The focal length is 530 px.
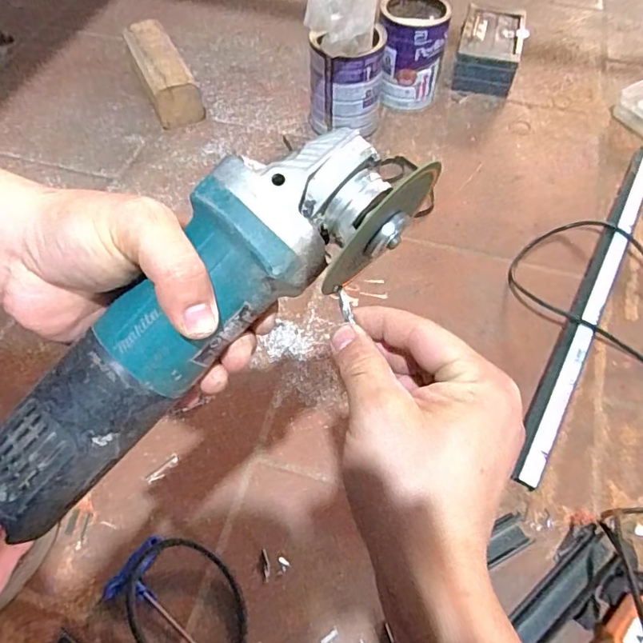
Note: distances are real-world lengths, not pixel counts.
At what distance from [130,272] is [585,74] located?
3.694ft

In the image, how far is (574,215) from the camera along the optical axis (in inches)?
33.27

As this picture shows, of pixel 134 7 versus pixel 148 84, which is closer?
pixel 148 84

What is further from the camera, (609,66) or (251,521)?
(609,66)

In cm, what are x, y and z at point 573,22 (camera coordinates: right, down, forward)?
(56.3, -66.6, 117.2)

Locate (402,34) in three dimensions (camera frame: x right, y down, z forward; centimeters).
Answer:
(13.8, -48.6, 89.1)

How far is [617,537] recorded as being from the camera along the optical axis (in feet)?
1.91

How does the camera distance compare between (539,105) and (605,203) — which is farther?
(539,105)

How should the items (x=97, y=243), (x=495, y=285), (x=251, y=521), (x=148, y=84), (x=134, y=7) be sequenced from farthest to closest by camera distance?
(x=134, y=7)
(x=148, y=84)
(x=495, y=285)
(x=251, y=521)
(x=97, y=243)

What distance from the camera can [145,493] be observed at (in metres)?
0.61

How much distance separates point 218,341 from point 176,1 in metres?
1.22

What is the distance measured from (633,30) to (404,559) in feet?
4.44

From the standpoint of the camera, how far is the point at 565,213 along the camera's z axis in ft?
2.79

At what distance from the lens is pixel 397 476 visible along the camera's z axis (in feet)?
0.73

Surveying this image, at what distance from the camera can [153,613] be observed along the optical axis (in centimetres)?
54.5

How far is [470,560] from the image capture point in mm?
213

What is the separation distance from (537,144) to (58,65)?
957 mm

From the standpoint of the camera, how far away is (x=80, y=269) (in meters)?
0.24

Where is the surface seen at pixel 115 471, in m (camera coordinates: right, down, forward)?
(-0.243, 0.177, 0.621)

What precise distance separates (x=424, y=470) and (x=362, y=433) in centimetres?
3.2

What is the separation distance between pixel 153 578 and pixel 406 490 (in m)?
0.45

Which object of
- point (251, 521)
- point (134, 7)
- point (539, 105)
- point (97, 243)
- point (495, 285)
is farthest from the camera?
point (134, 7)

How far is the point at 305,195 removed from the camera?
0.26m
